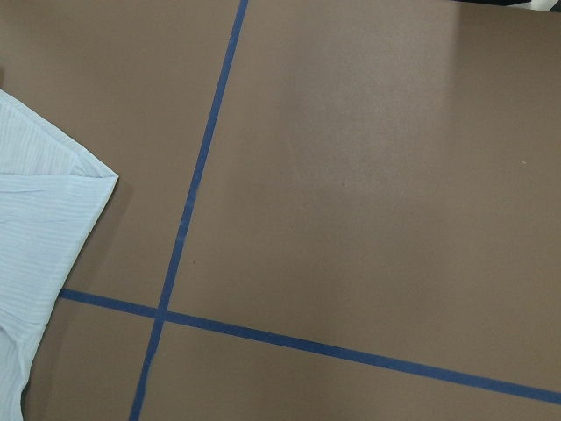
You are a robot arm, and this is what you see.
Question: Estimate how far from the lens point x=324, y=187 is. Answer in centimeters. Roughly is fine. Leave out the unit.
Answer: 42

Question: How far is point x=344, y=288 from me, looking through this camera (centimeters)? Roughly is fine. Leave out the unit.
Answer: 40

Question: Is the distance from the camera to point x=503, y=306 greater than the distance to point x=104, y=210?
Answer: no

